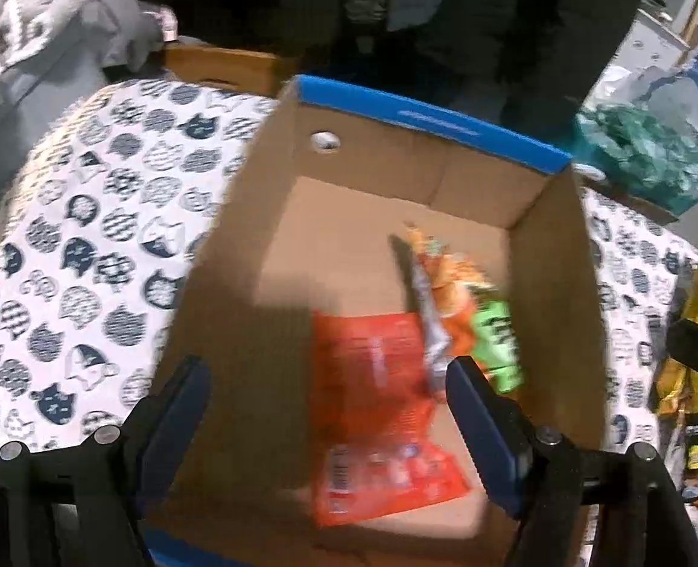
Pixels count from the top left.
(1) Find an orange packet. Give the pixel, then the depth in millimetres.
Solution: (441, 277), 243 mm
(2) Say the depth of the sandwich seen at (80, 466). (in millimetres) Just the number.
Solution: Not found.
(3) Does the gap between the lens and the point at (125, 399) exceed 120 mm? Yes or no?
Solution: Yes.
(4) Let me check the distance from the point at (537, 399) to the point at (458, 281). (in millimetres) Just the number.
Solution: 104
